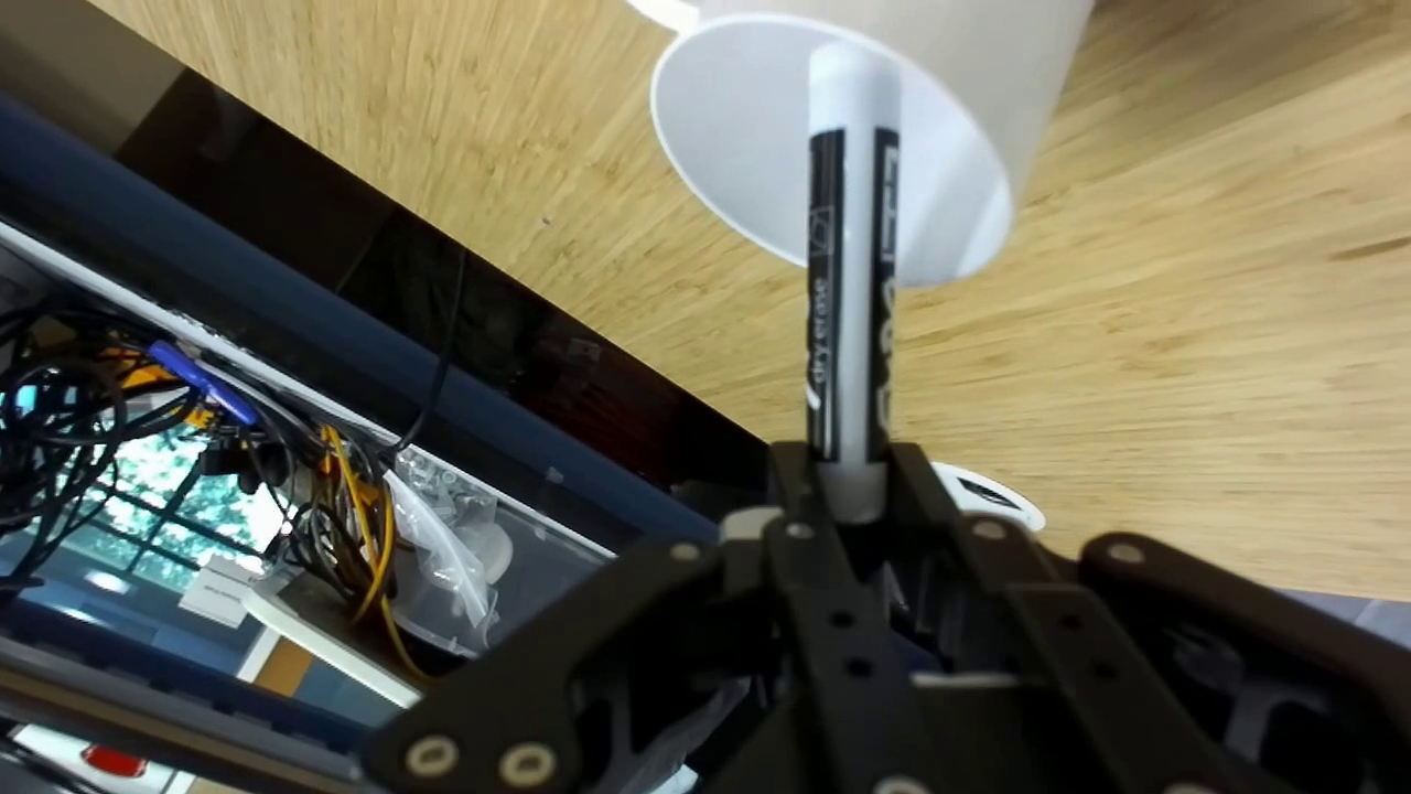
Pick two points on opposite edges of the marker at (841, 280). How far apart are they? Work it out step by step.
True size ≈ 1.6 cm
Opposite edges: (810, 280), (895, 280)
Size in pixels = 895 - 810 = 85 px
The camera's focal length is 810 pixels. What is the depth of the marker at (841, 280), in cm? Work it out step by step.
Distance from the camera = focal length · true size / size in pixels = 810 · 1.6 / 85 = 15.2 cm
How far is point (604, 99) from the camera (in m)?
0.31
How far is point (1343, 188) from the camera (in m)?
0.20
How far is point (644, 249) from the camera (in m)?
0.42
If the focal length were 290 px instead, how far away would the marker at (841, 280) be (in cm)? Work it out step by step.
Distance from the camera = focal length · true size / size in pixels = 290 · 1.6 / 85 = 5.5 cm
